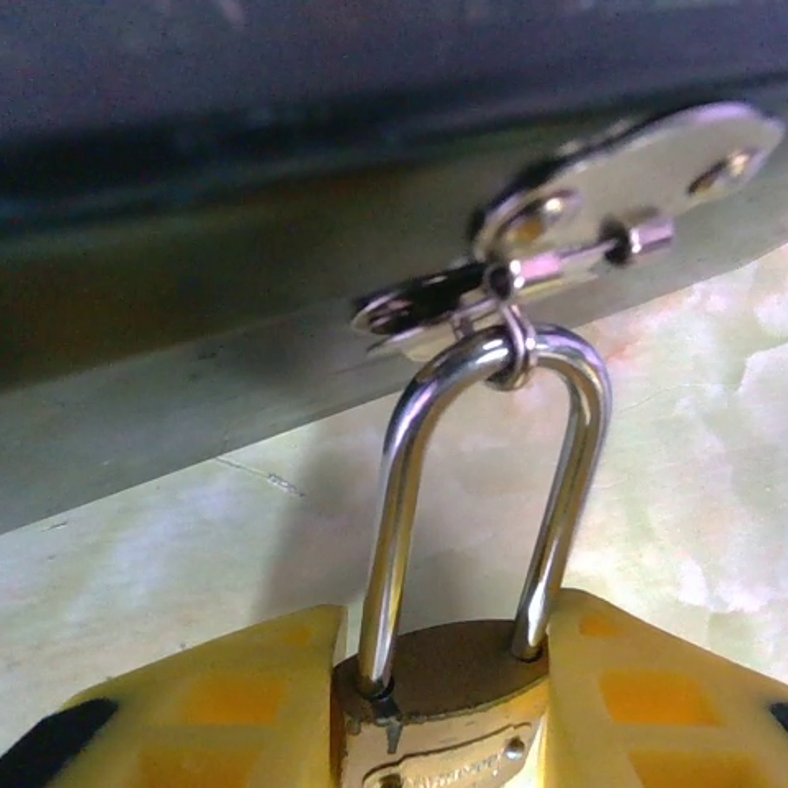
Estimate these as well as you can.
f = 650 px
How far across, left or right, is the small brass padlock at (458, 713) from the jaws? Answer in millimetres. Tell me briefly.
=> 3 millimeters to the right.
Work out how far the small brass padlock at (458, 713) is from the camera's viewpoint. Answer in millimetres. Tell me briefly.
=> 77 millimeters or so.
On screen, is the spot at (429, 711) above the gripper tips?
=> No.
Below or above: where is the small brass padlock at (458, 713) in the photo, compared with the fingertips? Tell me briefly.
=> In the photo, the small brass padlock at (458, 713) is below the fingertips.
